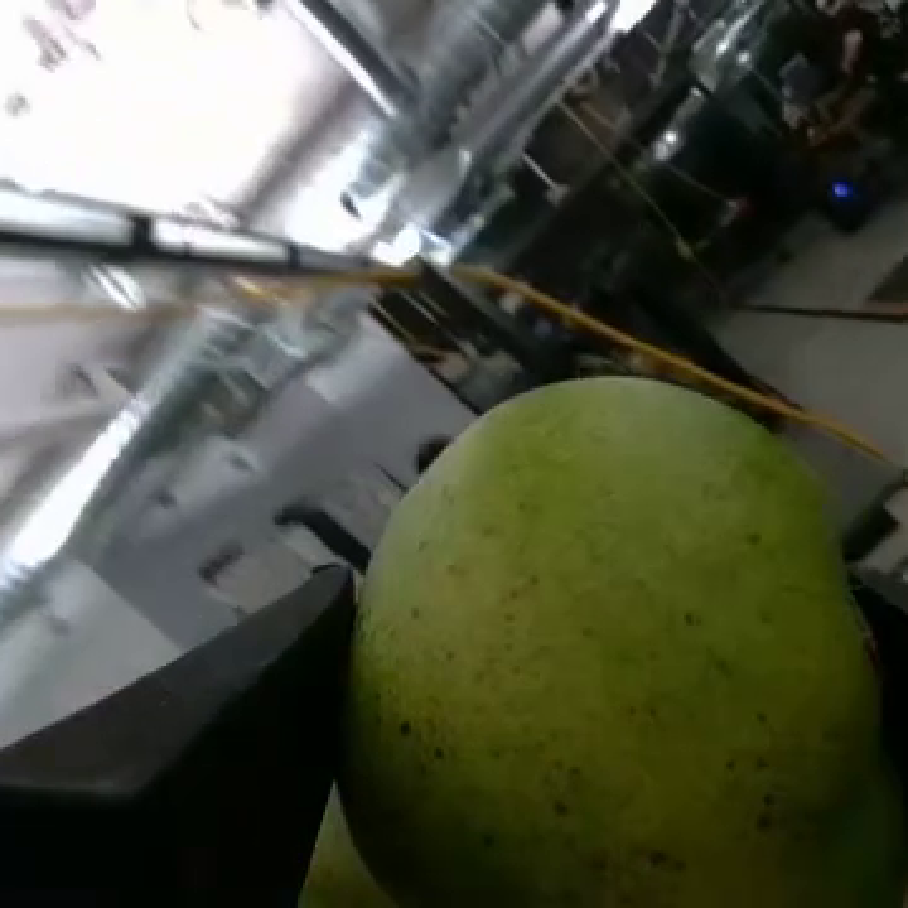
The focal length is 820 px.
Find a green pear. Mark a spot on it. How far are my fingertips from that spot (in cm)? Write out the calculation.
Where the fingertips would meet: pixel (612, 597), depth ≈ 10.9 cm
Green pear: pixel (606, 629), depth ≈ 7.8 cm
Ahead = object depth − fingertip depth = 7.8 − 10.9 = -3.1 cm
Right of the fingertips ≈ -0.4 cm
Down from the fingertips ≈ -0.2 cm
Total distance = √(ahead² + right² + down²) = √((-3.1)² + (-0.4)² + (-0.2)²) = 3.1 cm
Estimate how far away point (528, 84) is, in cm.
480.5
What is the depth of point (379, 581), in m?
0.090
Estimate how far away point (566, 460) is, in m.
0.087
